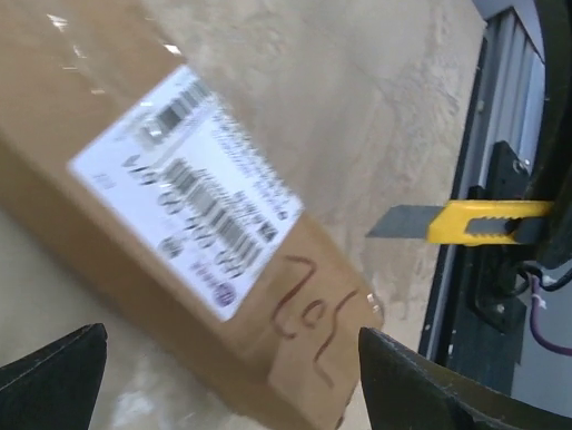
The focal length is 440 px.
<question>Am I, at my fingertips, closer than 30 centimetres to the yellow utility knife? Answer yes or no.</question>
<answer>Yes.</answer>
<question>How far does the arm still need to advance before the fingertips are even with the box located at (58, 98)? Reply in plain English.</question>
<answer>About 4.7 centimetres, forward only.</answer>
<question>The gripper needs to line up with the box; what side-to-side move does that take? Reply in plain English.</question>
<answer>Roughly 5.2 centimetres to the left.</answer>
